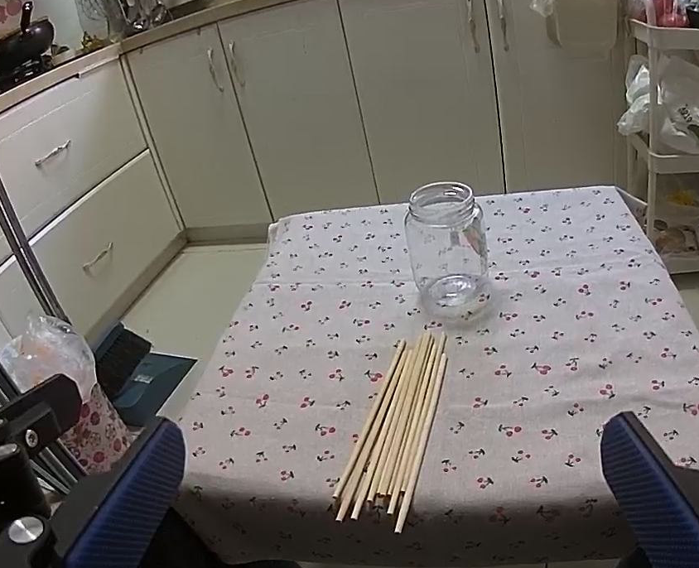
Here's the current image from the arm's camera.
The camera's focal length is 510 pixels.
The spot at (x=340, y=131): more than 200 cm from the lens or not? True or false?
false
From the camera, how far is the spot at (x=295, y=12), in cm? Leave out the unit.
122
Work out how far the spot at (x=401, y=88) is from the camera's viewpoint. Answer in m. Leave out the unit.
1.27
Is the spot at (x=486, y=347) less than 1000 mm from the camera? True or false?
true
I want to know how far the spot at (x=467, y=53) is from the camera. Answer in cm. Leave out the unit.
116
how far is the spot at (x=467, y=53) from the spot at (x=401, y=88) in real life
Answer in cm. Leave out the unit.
20
